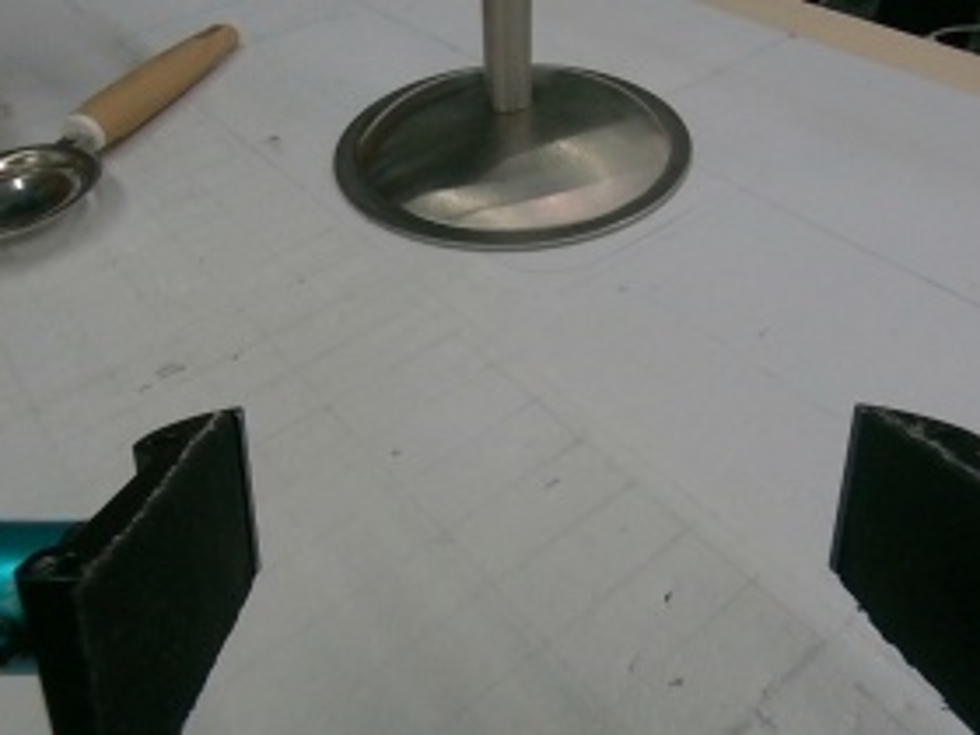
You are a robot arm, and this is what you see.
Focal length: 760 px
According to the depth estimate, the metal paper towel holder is 0.30 meters from the camera.
